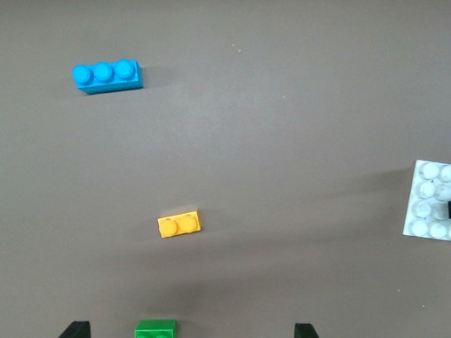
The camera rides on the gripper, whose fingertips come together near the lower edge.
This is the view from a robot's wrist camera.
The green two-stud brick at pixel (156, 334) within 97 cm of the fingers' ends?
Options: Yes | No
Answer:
Yes
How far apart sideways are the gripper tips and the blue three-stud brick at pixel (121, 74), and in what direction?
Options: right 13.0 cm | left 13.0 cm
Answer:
left 13.0 cm
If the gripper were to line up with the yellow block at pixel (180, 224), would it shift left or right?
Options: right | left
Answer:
left
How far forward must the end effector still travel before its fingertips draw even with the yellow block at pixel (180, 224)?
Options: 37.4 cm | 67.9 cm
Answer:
37.4 cm
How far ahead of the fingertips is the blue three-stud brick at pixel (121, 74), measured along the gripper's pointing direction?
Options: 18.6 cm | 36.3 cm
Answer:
36.3 cm
